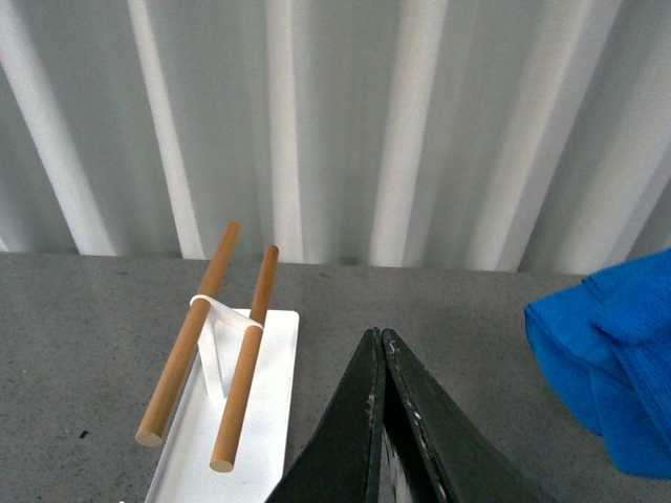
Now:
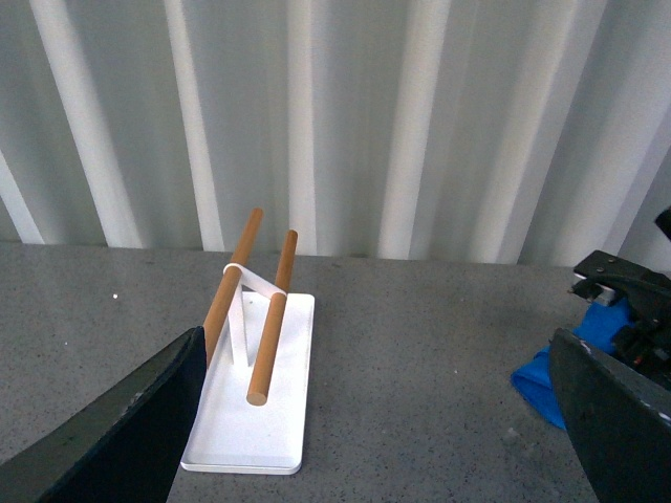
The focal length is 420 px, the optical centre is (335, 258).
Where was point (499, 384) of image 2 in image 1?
[498, 415]
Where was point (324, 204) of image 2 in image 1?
[310, 210]
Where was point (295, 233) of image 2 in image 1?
[275, 247]
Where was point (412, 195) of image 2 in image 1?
[406, 200]
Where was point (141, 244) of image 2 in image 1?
[113, 251]
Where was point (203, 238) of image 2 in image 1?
[181, 245]
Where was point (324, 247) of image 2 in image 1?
[311, 254]
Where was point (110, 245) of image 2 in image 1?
[81, 252]
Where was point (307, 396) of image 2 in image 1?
[288, 433]
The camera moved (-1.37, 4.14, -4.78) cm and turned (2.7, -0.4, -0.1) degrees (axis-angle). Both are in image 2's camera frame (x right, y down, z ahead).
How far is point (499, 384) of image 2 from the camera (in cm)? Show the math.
Match in image 1: (498, 415)
Lens distortion: small
Corrected for the turn = (498, 415) rotated by (-2.7, 0.4, 0.1) degrees = (504, 439)
Parallax in y = 439 - 384 = 55 px
Pixels from centre = 439 - 258 = 181 px
Depth = (focal length × move down - pixels from centre × move ahead) / parallax = (420 × 4.14 - 181 × (-4.78)) / 55 = (1738.8 - (-865.18)) / 55 = 2603.98 / 55 = 47.3 cm
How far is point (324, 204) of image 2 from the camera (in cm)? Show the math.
Match in image 1: (310, 210)
Lens distortion: small
Corrected for the turn = (310, 210) rotated by (-2.7, 0.4, 0.1) degrees = (313, 230)
Parallax in y = 230 - 204 = 26 px
Pixels from centre = 230 - 258 = -28 px
Depth = (focal length × move down - pixels from centre × move ahead) / parallax = (420 × 4.14 - (-28) × (-4.78)) / 26 = (1738.8 - 133.84) / 26 = 1604.96 / 26 = 61.7 cm
